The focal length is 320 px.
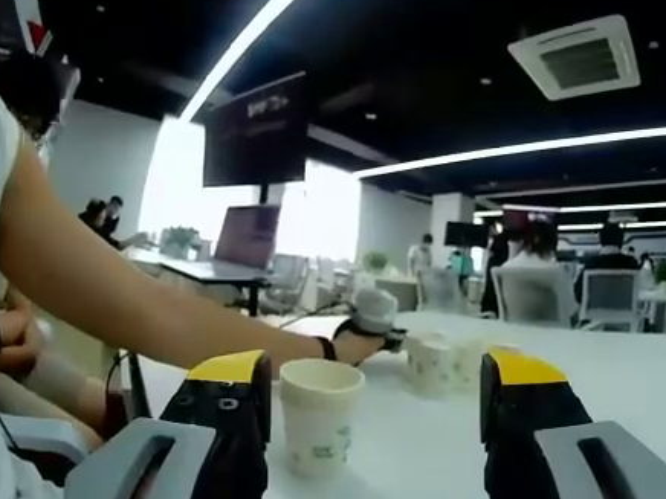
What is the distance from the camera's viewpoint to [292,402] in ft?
0.79

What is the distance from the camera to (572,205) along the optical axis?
470.5cm

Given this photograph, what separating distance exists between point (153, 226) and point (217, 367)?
504.6cm

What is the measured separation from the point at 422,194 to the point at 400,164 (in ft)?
5.30

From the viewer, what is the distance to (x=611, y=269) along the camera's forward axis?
169.7 cm

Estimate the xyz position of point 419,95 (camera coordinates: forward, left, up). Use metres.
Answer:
(3.187, -0.933, 1.698)

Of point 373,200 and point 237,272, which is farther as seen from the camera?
point 373,200

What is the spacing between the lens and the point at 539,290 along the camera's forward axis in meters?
1.34

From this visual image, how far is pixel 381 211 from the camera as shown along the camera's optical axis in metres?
6.22

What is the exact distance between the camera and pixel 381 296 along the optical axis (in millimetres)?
547

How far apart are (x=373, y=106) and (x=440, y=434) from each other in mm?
3881

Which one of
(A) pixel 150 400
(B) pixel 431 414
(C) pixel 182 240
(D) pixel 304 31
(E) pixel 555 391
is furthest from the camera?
(C) pixel 182 240

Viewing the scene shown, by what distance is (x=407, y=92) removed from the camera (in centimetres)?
318.6

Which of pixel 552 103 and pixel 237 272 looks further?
pixel 552 103

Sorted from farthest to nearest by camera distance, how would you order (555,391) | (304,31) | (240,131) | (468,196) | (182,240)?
(468,196), (182,240), (304,31), (240,131), (555,391)

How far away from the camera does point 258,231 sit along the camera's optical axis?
1.13m

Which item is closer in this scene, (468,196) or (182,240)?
(182,240)

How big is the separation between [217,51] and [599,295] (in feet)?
13.55

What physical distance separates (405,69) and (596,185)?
3864mm

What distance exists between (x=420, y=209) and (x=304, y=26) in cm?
477.4

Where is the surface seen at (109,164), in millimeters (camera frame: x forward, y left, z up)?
(3833, 3364, 1119)

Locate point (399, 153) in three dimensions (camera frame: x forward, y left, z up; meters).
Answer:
(4.964, -1.061, 1.547)

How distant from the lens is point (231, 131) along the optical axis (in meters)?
1.18
